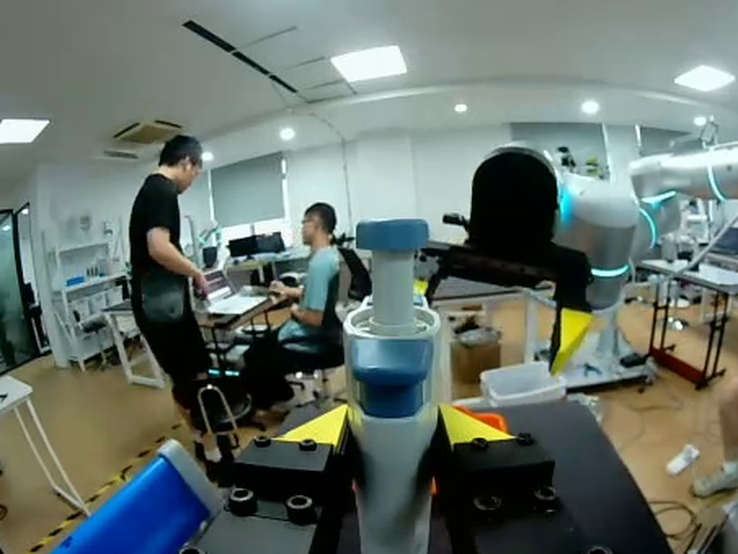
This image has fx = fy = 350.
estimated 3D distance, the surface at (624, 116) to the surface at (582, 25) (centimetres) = 311.5
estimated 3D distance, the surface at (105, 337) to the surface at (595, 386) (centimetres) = 500.6
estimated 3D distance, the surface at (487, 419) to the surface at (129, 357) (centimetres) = 420.2
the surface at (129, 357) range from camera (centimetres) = 334.5
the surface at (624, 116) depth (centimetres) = 384.3
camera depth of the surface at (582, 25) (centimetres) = 177.5
